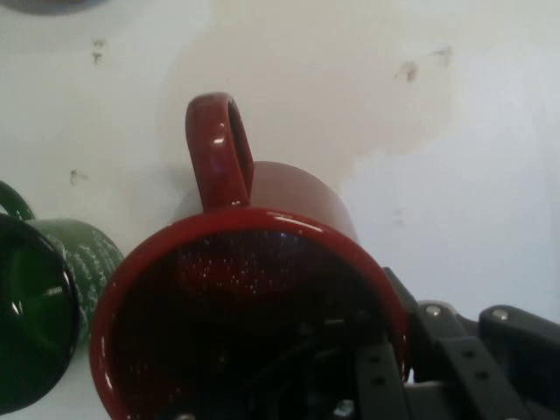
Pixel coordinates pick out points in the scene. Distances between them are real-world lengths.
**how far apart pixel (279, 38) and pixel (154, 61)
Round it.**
Taking depth into account, pixel (279, 38) and pixel (154, 61) are 7 cm apart.

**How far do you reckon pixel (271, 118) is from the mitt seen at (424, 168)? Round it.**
I don't see the mitt anywhere in the frame.

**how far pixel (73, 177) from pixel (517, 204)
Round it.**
The direct distance between pixel (73, 177) and pixel (517, 204) works out to 25 cm.

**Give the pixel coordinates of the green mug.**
(39, 306)

